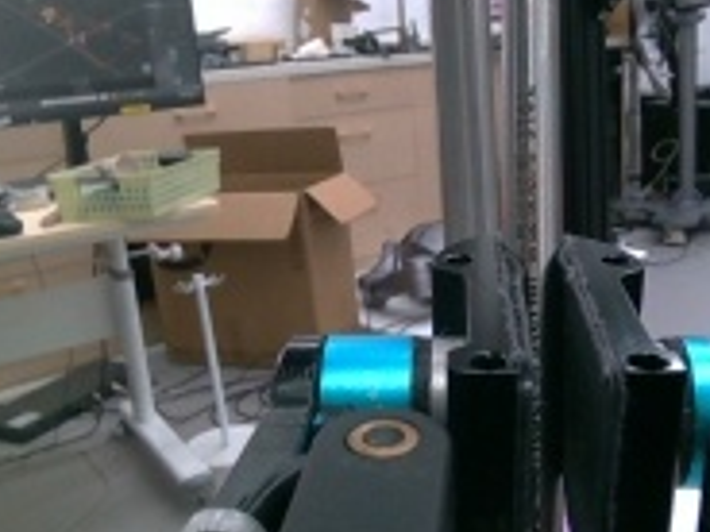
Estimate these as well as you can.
the point at <179, 433> camera depth (metres)	2.12
depth order the point at <175, 136> vs the point at <422, 186> - farther	point at <422, 186>
viewer distance to the point at <121, 86> (metres)	1.92
the point at <264, 190> observed depth (metres)	2.48
the point at <306, 271> depth value (metres)	2.29
the point at <194, 102> range from camera (metres)	2.01
